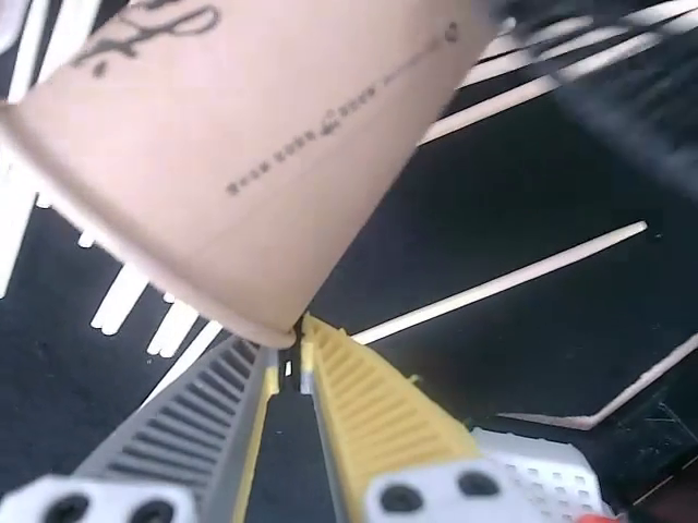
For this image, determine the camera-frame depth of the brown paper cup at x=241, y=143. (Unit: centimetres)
9.1 cm

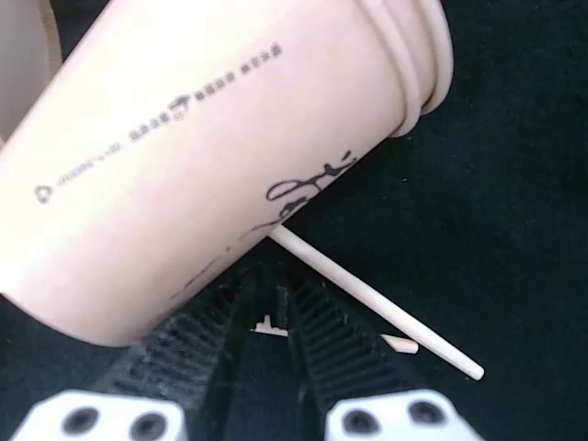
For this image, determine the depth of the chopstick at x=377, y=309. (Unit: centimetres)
13.5 cm

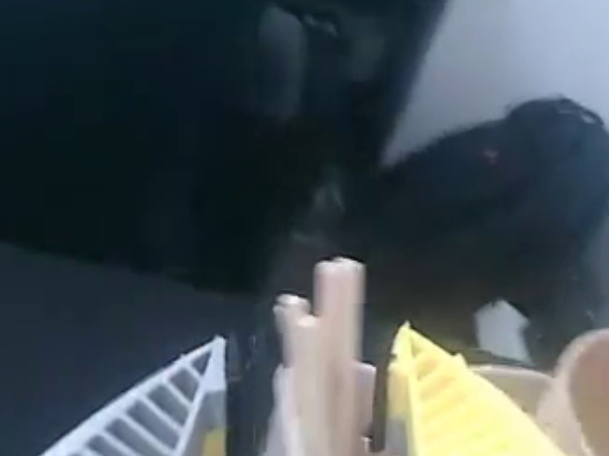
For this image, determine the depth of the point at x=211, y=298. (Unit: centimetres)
46.8 cm

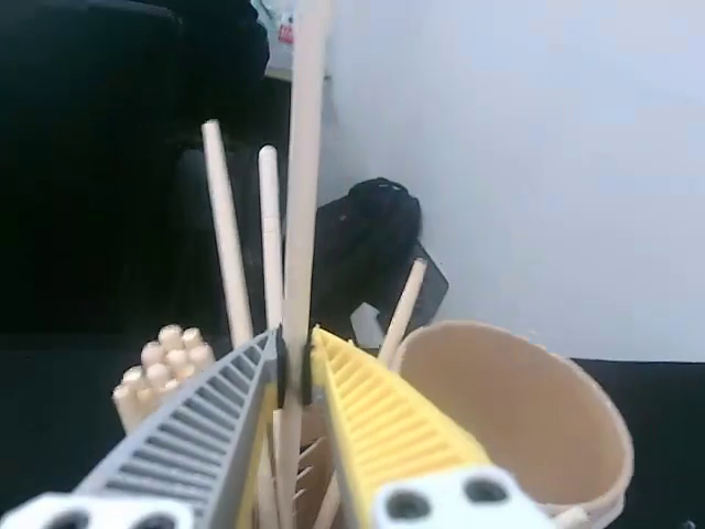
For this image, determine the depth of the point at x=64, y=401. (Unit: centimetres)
32.6 cm

